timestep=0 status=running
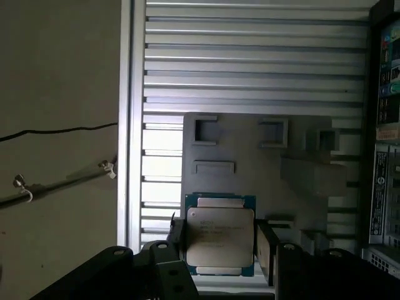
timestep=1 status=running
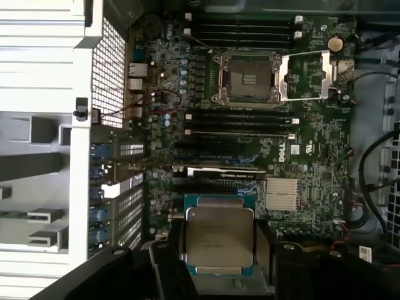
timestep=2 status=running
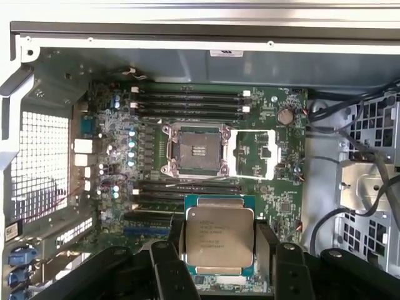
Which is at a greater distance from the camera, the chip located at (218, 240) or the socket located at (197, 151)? the socket
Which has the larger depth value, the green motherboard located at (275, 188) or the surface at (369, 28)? the green motherboard located at (275, 188)
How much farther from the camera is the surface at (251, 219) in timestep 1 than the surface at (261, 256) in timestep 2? 21 millimetres
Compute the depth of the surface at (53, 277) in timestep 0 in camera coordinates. 1221 millimetres
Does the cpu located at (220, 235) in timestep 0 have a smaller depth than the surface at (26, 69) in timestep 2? yes
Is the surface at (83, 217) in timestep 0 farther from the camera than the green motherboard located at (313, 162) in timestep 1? yes
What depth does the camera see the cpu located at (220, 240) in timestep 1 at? 156 millimetres
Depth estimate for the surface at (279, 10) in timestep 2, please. 185 millimetres
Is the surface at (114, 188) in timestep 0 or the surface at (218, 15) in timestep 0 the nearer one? the surface at (218, 15) in timestep 0
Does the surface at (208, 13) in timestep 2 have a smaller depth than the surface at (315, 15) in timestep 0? yes
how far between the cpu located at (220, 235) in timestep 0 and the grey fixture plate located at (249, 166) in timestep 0 218 millimetres
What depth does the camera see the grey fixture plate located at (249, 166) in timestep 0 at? 363 millimetres
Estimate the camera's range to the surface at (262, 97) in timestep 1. 340 millimetres
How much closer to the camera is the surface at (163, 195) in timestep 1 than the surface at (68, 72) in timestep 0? 820 millimetres
